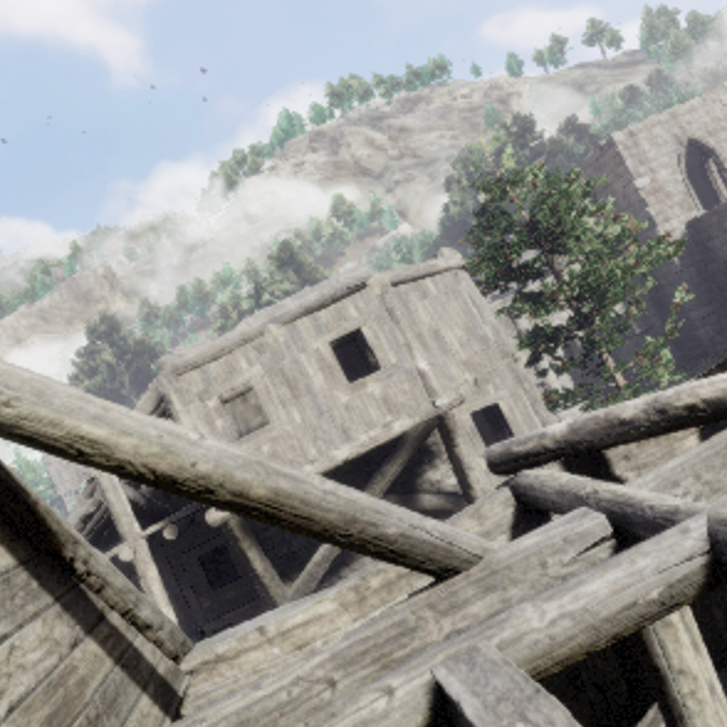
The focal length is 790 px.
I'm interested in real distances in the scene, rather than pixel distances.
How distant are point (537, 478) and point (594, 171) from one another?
1136 inches

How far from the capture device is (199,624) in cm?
1946

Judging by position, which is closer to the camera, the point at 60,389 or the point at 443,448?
the point at 60,389

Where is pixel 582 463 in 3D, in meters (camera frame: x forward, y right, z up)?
(9.23, 2.58, -1.15)

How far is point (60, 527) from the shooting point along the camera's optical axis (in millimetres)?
6353

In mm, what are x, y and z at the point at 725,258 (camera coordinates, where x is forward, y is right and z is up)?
(29993, 14125, 4128)

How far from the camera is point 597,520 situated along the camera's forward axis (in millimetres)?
6488

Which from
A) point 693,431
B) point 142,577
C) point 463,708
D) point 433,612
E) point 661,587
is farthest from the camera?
point 142,577

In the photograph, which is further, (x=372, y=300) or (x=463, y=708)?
(x=372, y=300)

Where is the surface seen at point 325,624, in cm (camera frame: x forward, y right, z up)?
(879, -39, -281)

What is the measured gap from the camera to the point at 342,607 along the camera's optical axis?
8816 mm

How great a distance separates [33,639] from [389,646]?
2567 mm

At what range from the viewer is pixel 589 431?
880 cm

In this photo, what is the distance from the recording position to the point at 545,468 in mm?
9178

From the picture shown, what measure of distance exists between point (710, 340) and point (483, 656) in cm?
3013

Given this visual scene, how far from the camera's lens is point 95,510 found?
19560 mm

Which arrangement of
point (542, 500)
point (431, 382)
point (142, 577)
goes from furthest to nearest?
point (142, 577), point (431, 382), point (542, 500)

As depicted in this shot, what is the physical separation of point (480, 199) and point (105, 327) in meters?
36.0

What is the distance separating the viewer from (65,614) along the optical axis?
611 cm

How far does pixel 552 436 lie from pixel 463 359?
28.6 feet

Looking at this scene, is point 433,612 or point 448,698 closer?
point 448,698

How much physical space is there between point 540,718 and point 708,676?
3602 mm

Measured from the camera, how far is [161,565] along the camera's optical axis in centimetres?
1944
